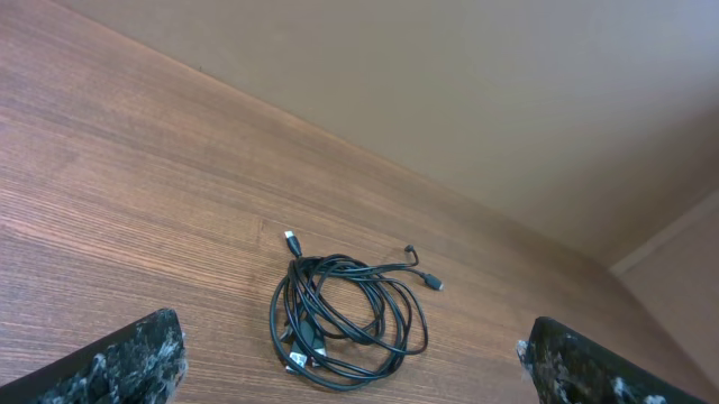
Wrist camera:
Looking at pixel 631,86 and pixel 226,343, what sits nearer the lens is pixel 226,343.
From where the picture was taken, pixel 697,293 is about 77.8 cm away.
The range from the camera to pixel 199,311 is 25.6 cm.
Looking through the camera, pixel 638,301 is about 86.7 cm away.
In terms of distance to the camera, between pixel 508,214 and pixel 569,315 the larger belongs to pixel 508,214.
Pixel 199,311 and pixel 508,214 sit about 70.6 cm from each other.
